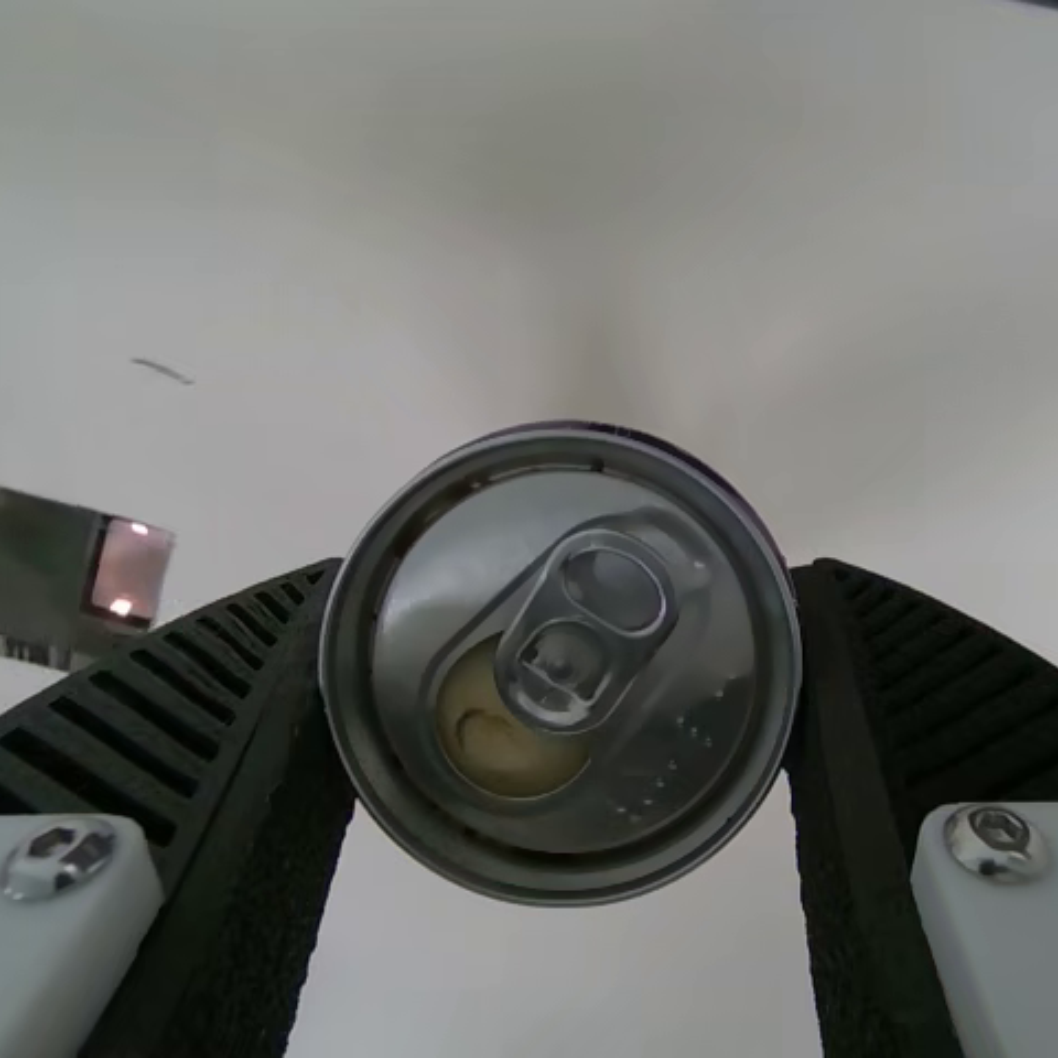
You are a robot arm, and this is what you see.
range to the can (centimetres):
9.4
the can measured width (centimetres):
5.3
